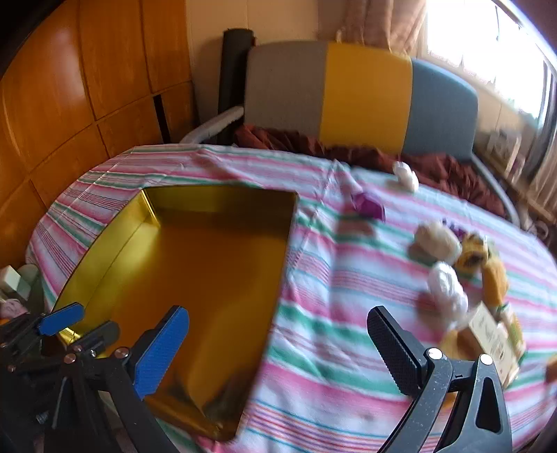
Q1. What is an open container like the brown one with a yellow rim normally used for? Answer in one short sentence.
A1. It is used to hold or store things.

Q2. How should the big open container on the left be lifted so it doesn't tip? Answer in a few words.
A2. By opposite sides, kept level

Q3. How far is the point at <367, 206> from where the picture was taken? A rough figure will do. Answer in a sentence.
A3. The point at <367, 206> has a depth from the camera of 28cm.

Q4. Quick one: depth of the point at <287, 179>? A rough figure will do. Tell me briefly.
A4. The point at <287, 179> lies at roughly 38cm from the camera.

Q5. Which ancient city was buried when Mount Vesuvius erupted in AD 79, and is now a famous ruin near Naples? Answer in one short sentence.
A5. The city was Pompeii.

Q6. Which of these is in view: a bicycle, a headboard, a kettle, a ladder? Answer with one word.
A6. Headboard

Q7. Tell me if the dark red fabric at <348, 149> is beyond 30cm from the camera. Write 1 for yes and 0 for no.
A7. 1

